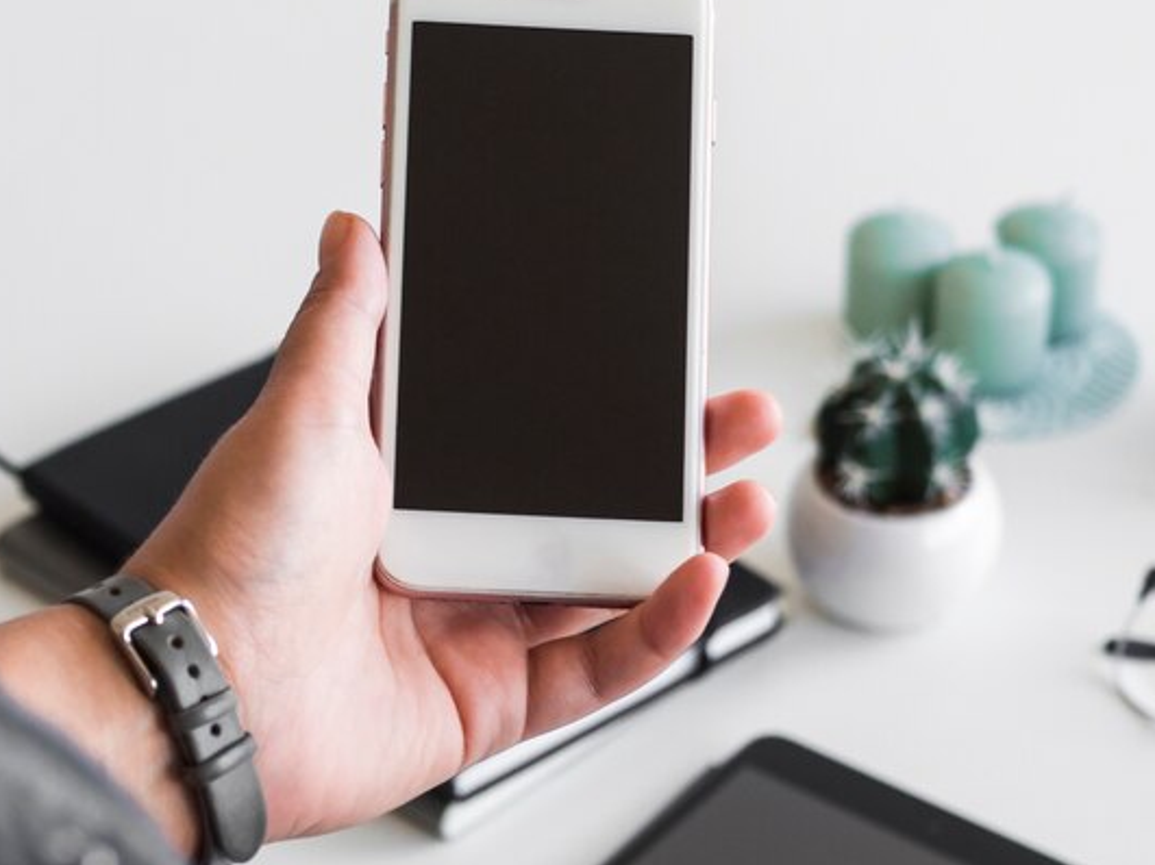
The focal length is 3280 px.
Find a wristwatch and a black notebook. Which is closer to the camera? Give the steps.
Wristwatch: pixel (190, 713), depth ≈ 77.6 cm
Black notebook: pixel (116, 483), depth ≈ 100.5 cm
Compare the depths: 77.6 < 100.5
Closer: wristwatch
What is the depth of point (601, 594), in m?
0.860
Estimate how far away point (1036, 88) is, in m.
1.222
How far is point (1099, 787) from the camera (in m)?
0.932
